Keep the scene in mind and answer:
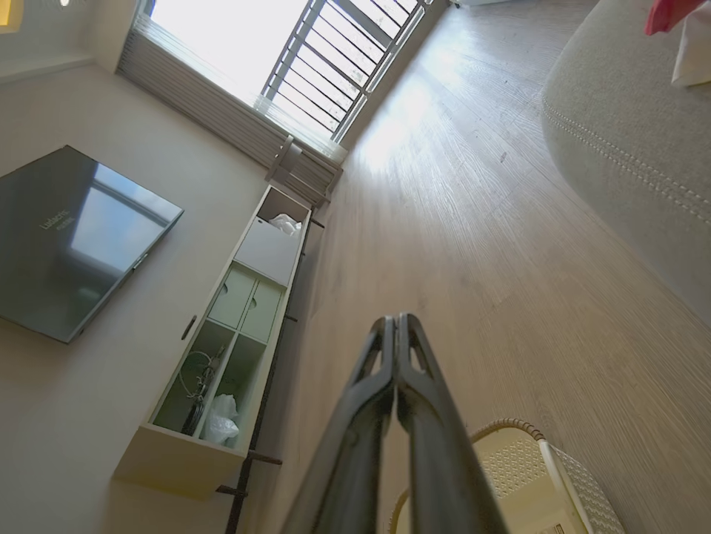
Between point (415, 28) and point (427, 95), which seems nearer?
point (427, 95)

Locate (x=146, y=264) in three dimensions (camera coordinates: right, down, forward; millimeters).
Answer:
(-1101, -14, 2052)

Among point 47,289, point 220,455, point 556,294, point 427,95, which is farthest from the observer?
point 427,95

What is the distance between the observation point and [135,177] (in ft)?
8.147

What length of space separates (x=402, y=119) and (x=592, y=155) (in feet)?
7.277

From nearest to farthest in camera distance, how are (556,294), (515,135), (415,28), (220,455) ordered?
(556,294)
(515,135)
(220,455)
(415,28)

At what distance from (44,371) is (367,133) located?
2.666m

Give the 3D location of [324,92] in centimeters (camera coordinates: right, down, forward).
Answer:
(-27.4, -158.2, 336.2)

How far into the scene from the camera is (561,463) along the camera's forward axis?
1.216 ft

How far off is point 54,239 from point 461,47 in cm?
222.1

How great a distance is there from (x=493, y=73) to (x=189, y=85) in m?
2.720

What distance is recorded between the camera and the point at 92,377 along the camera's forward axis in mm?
1551

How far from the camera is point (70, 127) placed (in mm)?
2480

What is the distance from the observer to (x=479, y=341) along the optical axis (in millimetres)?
766

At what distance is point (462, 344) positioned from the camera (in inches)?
31.93

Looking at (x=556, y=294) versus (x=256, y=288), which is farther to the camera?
(x=256, y=288)

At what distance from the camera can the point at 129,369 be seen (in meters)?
1.642

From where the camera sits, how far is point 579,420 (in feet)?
1.663

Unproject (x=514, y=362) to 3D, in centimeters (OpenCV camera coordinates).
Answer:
(29.6, 17.8, 66.0)

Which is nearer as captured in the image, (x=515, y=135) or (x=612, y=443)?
(x=612, y=443)

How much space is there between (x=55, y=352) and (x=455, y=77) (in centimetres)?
212.0

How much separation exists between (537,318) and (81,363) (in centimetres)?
171.9

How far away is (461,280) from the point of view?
0.932 m
